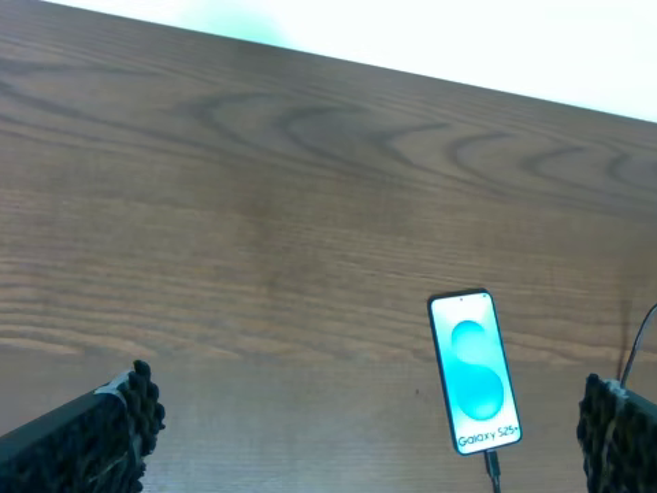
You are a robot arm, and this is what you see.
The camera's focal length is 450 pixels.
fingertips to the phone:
0.395 meters
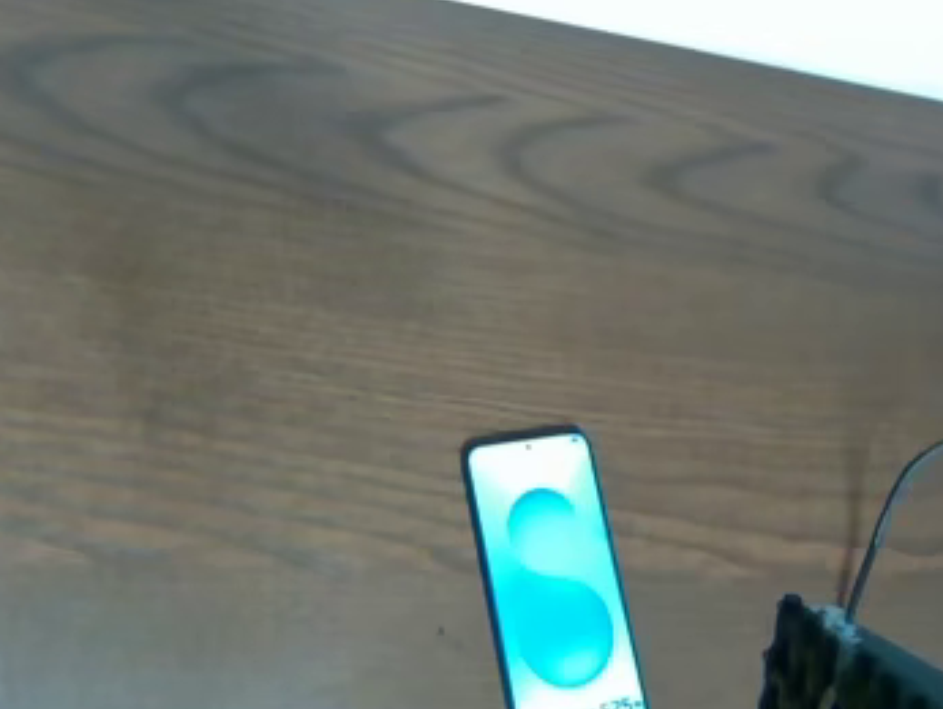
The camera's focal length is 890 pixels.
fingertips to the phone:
0.395 meters
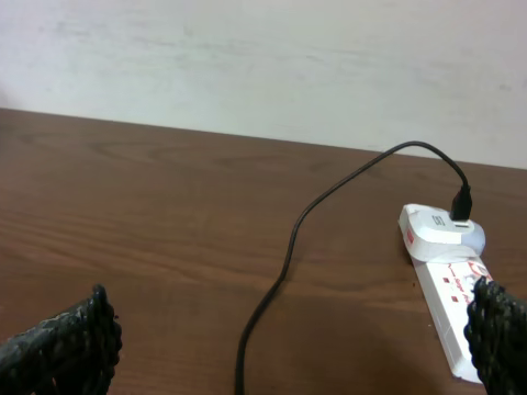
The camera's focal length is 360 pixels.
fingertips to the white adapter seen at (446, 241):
0.275 meters
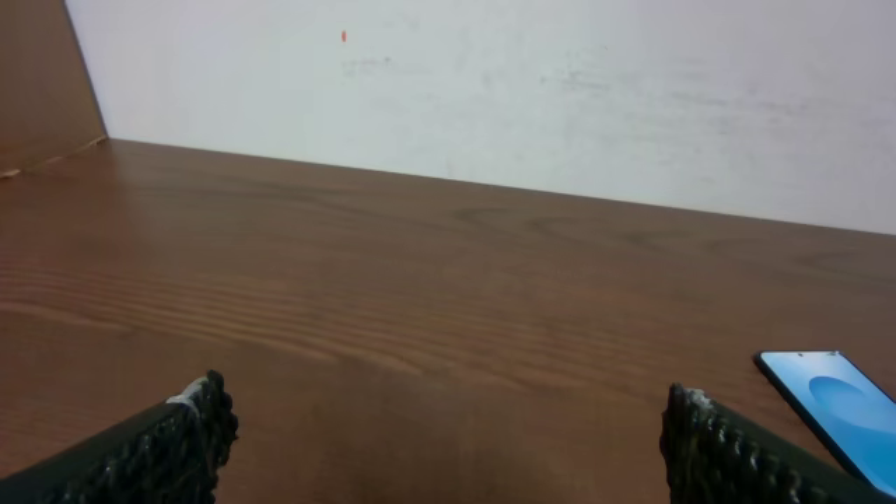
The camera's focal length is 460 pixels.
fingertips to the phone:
0.365 meters
